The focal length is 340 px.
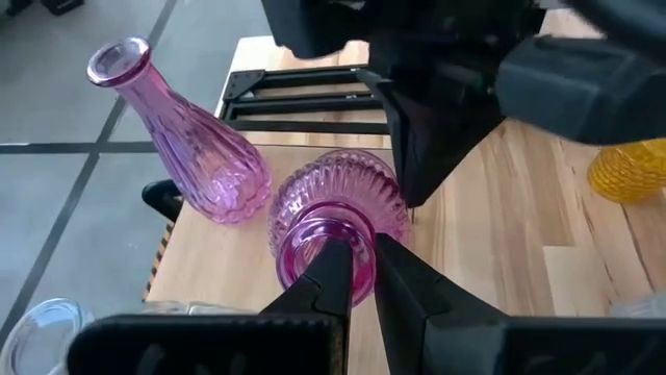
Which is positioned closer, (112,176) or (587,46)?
(587,46)

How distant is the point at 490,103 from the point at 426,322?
0.116 m

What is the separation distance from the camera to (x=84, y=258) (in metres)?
1.462

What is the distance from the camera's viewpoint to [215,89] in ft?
6.030

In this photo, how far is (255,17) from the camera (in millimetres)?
2100

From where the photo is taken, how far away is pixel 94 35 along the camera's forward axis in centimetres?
231.4

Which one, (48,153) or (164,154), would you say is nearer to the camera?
(164,154)

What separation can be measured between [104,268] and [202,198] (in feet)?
4.957

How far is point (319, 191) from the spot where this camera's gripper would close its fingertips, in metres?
0.029

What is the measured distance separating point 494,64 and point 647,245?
359 millimetres

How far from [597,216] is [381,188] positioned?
0.364m

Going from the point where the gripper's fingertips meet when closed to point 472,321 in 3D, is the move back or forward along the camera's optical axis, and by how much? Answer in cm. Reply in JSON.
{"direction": "back", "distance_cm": 5.4}

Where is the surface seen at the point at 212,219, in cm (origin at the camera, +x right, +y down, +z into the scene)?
(-9.6, 2.3, 26.4)

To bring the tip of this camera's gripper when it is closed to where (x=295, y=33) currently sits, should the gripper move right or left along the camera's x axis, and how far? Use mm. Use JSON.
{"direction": "left", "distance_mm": 24}

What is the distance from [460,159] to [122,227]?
1.695 metres

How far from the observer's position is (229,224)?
27.6cm

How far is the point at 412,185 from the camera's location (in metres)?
0.179

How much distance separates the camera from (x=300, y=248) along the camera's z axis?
0.106 metres

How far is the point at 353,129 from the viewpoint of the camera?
47.6cm

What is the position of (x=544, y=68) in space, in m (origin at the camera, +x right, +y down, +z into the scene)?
(0.053, -0.031, 0.084)

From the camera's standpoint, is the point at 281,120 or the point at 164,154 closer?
the point at 164,154

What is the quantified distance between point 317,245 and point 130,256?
5.265ft

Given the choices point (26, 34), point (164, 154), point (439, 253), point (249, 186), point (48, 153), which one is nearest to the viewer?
point (164, 154)

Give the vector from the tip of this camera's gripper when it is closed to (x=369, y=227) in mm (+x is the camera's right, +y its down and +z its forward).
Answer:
(2, -6, 5)

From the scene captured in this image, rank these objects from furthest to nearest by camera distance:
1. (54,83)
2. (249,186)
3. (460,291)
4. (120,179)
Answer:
(54,83), (120,179), (249,186), (460,291)

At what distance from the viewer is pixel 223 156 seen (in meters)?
0.238

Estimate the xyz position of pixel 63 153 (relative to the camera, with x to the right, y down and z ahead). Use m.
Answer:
(-1.469, -0.199, 1.807)
